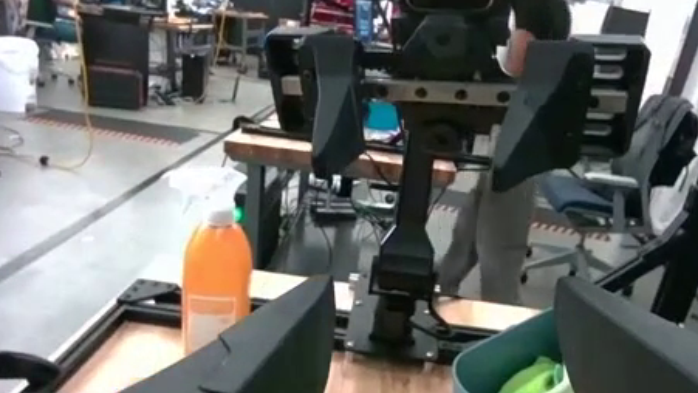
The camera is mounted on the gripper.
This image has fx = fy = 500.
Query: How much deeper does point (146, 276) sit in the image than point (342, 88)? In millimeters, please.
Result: 569
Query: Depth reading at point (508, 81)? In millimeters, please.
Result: 243
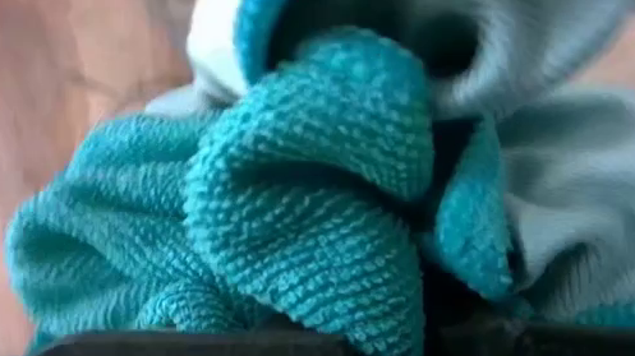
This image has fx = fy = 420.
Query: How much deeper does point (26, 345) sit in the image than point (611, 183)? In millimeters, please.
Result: 68
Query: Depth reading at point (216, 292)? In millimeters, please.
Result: 74
